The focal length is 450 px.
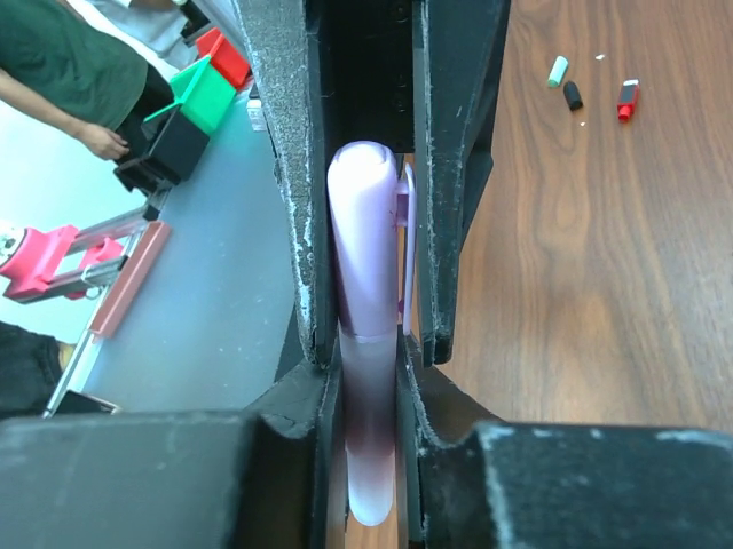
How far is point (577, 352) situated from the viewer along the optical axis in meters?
0.323

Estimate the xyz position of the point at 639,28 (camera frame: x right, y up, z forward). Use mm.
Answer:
(260, 250, 437)

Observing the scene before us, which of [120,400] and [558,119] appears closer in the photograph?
[558,119]

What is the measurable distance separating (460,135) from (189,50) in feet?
5.626

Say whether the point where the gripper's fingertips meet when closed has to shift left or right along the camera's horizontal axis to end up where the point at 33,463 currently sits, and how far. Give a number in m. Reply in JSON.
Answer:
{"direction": "left", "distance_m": 0.023}

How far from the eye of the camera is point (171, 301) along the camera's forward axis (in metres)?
0.652

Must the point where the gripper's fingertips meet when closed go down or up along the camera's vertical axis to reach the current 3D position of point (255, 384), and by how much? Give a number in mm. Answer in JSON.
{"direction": "down", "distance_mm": 91}

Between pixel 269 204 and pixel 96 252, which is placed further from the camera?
pixel 96 252

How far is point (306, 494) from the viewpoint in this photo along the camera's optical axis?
0.056m

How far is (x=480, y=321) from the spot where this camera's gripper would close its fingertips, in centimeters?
24.5

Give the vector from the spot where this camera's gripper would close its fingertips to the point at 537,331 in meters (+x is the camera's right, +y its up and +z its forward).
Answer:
(0.126, -0.020, 0.197)

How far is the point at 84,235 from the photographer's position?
929 millimetres

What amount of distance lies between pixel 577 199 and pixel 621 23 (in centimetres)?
22.0

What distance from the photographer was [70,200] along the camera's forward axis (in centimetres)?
162.0

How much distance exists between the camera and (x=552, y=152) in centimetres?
42.1

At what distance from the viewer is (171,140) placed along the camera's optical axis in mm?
792

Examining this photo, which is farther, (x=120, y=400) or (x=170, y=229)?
(x=170, y=229)

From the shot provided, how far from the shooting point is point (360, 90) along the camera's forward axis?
133mm

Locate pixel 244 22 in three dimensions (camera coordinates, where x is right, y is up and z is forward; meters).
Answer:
(-0.027, 0.053, 0.090)

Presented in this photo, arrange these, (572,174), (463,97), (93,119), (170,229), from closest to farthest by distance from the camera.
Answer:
(463,97) → (572,174) → (170,229) → (93,119)

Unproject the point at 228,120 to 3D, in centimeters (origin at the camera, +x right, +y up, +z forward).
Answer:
(-28.4, 31.0, 86.4)

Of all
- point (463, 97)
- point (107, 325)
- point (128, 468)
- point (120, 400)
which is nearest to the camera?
point (128, 468)

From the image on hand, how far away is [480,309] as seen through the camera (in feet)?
1.254

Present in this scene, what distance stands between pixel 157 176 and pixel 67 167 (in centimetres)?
106.1

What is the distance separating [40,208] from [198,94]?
114.4 cm

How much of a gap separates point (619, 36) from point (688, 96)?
0.119 m

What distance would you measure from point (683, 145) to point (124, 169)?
85.9 centimetres
